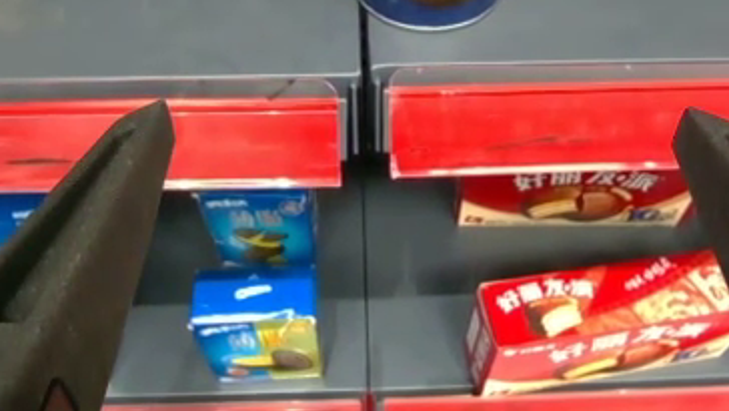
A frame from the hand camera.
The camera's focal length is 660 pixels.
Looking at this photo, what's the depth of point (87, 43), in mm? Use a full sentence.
From where the picture was taken, point (87, 43) is about 270 mm away.
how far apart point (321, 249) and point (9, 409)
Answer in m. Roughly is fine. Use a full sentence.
The distance from point (321, 249) to point (9, 409) is 0.59 m.
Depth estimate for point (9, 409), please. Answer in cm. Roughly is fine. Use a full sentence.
Measured from the camera, point (9, 409) is 7 cm away.
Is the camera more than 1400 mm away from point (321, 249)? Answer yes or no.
No
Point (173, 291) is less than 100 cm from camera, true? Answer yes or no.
Yes
